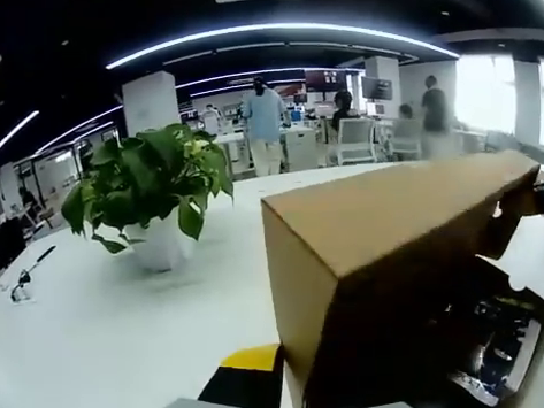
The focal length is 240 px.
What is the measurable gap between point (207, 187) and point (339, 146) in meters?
2.317

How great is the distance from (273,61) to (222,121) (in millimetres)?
1953

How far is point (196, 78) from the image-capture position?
5.222 metres

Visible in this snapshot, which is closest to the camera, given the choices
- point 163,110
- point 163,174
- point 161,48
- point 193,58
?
point 163,174

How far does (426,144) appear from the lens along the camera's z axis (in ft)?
9.180

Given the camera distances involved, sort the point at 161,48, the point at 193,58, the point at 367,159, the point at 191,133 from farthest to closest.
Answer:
the point at 193,58 > the point at 161,48 > the point at 367,159 > the point at 191,133

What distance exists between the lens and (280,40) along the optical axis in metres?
4.038

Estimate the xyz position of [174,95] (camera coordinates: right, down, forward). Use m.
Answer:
(-2.198, -2.451, 4.731)

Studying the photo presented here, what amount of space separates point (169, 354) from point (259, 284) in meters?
0.192

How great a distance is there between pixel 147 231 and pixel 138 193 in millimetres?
92

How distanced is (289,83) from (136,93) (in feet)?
11.759

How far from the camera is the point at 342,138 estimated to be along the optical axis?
252.9 centimetres

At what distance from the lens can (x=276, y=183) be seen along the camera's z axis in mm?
906

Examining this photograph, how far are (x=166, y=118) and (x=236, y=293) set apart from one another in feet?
17.544

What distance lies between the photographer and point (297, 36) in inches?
151.92

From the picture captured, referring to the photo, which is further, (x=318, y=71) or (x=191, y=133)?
(x=318, y=71)

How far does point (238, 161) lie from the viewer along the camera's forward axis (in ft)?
10.713

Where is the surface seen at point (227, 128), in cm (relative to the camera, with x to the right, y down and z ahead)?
(-100.7, -169.4, 515.1)

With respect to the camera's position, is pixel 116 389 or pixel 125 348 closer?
pixel 116 389

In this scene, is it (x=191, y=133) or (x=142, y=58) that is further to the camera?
(x=142, y=58)

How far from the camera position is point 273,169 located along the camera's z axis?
2860mm

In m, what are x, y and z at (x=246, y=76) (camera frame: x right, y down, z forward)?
(-0.681, -3.195, 5.435)

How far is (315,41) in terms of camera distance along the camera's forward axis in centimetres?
411.9
